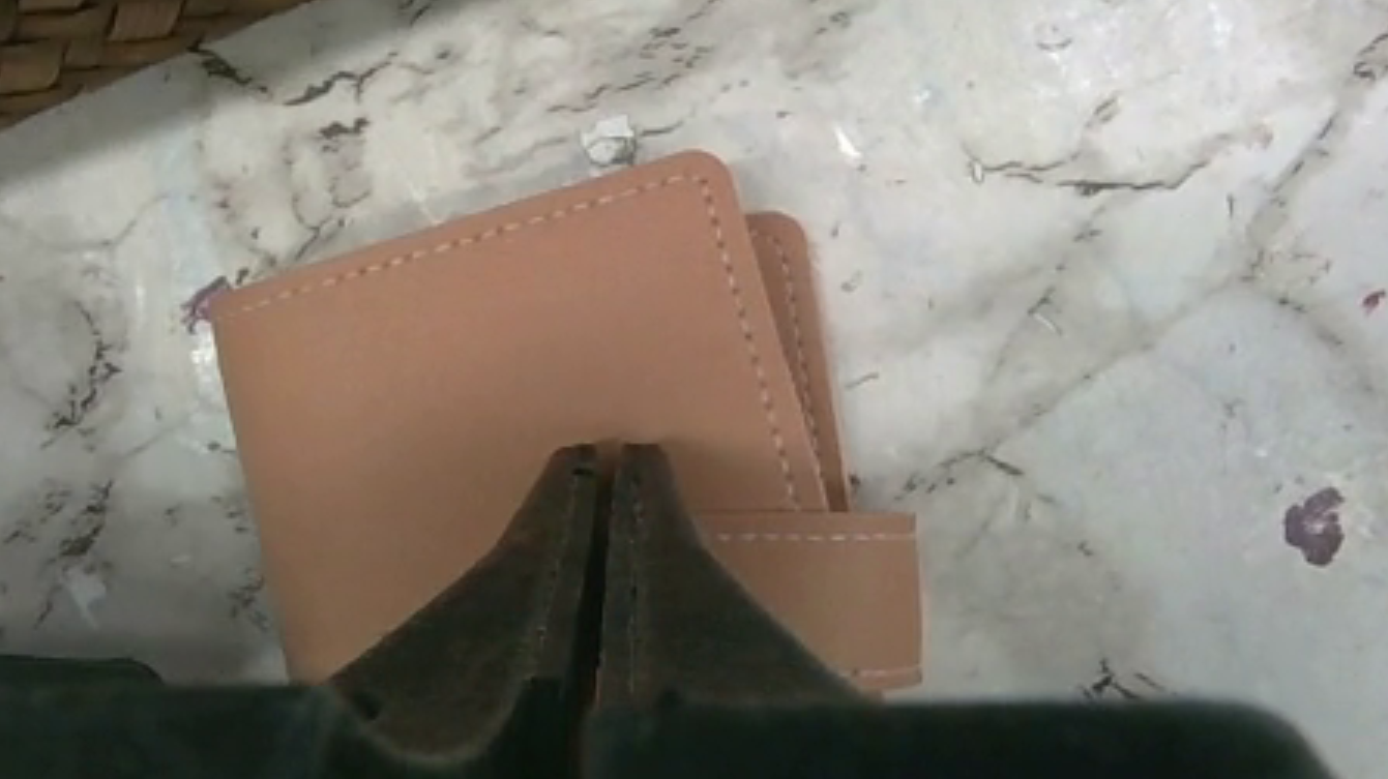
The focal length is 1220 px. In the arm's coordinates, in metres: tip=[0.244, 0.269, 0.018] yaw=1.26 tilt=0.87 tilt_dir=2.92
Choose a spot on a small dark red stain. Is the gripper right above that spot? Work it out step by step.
Small dark red stain: at (1311, 529)
Spot straight below the gripper: (641, 464)
Error right in the image ≈ 0.088 m
Error up in the image ≈ -0.009 m
Image right, in the arm's axes = (cos(yaw), sin(yaw)) = (cos(1.26), sin(1.26)) = (0.306, 0.952)
Image up, in the arm's axes = (-sin(yaw), cos(yaw)) = (-0.952, 0.306)
Move = error right * image right + error up * image up = 0.088 * (0.306, 0.952) + (-0.009) * (-0.952, 0.306) = (0.035, 0.081) m
Goal = tip + move = (0.244, 0.269) + (0.035, 0.081) = (0.279, 0.350) m
Distance to move = sqrt(0.035^2 + 0.081^2) = 0.088 m
Lined up (within 0.02 m)? 0.088 >= 0.02, so no
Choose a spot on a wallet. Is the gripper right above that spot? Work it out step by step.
Wallet: at (405, 377)
Spot straight below the gripper: (641, 464)
Error right in the image ≈ -0.028 m
Error up in the image ≈ 0.013 m
Image right, in the arm's axes = (cos(yaw), sin(yaw)) = (cos(1.26), sin(1.26)) = (0.306, 0.952)
Image up, in the arm's axes = (-sin(yaw), cos(yaw)) = (-0.952, 0.306)
Move = error right * image right + error up * image up = -0.028 * (0.306, 0.952) + 0.013 * (-0.952, 0.306) = (-0.021, -0.023) m
Goal = tip + move = (0.244, 0.269) + (-0.021, -0.023) = (0.223, 0.246) m
Distance to move = sqrt((-0.021)^2 + (-0.023)^2) = 0.031 m
Lined up (within 0.02 m)? 0.031 >= 0.02, so no
